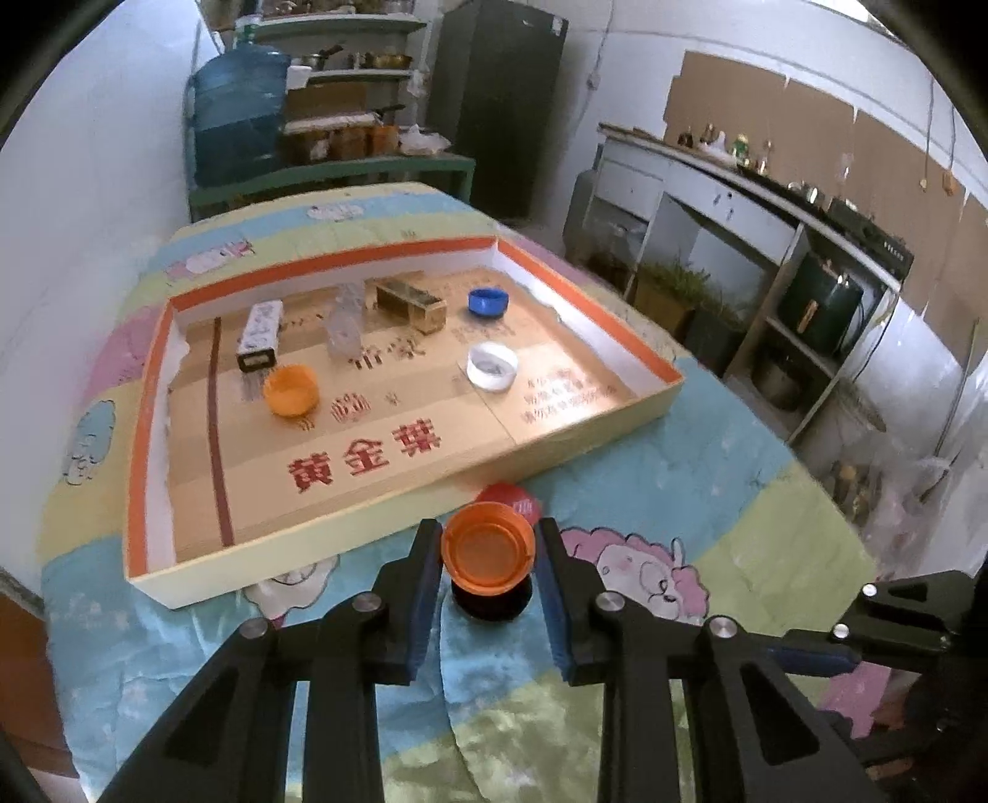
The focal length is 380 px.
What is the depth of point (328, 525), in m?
0.120
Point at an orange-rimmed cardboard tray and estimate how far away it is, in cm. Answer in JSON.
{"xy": [262, 495], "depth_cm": 14.9}
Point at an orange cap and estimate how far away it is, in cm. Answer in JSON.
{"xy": [488, 542], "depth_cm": 12.3}
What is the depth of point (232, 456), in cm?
15.7
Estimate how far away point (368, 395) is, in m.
0.199
